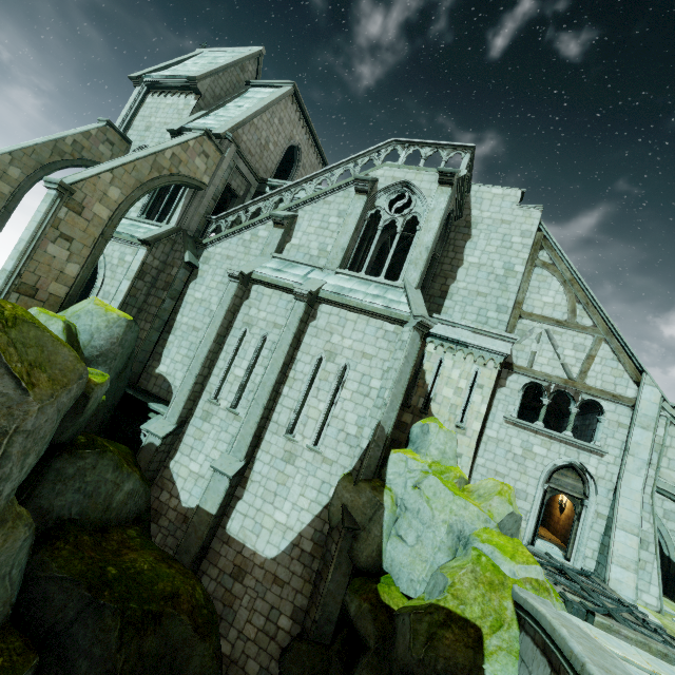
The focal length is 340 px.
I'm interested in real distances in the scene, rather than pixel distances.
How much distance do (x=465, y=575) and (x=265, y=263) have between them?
12.2 metres

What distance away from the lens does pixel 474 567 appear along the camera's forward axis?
23.2 feet

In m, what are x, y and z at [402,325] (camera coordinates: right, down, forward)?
(2.18, -0.41, 11.37)

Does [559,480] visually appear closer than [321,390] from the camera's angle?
No

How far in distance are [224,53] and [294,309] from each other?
68.9ft

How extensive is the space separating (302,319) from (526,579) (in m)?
9.22

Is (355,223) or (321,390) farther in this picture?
(355,223)

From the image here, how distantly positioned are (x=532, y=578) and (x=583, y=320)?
1064cm

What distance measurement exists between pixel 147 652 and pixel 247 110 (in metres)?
21.9

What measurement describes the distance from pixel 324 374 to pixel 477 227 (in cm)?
1005

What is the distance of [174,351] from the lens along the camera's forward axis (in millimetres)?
15148

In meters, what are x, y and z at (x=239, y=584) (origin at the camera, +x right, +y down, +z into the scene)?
(-2.94, 7.47, 10.19)

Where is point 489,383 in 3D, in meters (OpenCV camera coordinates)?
(5.93, 1.79, 13.14)

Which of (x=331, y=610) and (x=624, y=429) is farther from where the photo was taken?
(x=624, y=429)

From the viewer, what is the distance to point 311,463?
11.0 meters

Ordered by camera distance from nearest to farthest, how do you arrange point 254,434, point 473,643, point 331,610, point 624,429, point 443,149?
point 473,643
point 331,610
point 254,434
point 624,429
point 443,149

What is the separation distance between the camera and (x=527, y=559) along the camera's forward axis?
7223mm

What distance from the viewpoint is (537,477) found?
41.6ft

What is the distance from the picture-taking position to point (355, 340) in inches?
463

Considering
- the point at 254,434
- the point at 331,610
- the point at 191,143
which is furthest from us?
the point at 191,143

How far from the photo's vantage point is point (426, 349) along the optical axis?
46.6 feet

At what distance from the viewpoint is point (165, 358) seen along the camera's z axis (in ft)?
49.9

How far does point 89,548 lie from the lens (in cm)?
842
